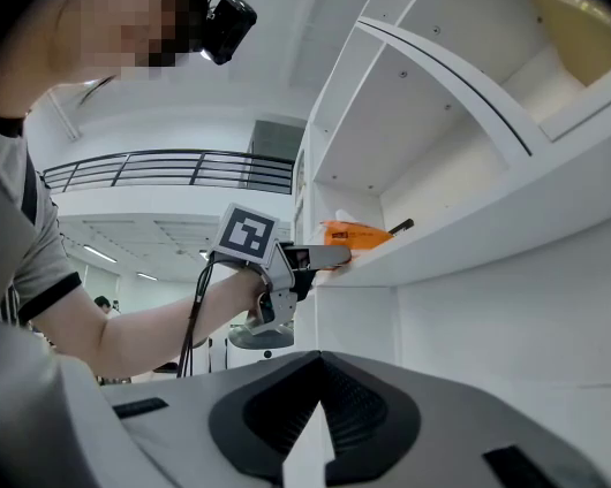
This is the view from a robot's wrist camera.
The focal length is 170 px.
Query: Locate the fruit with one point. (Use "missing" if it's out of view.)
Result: missing
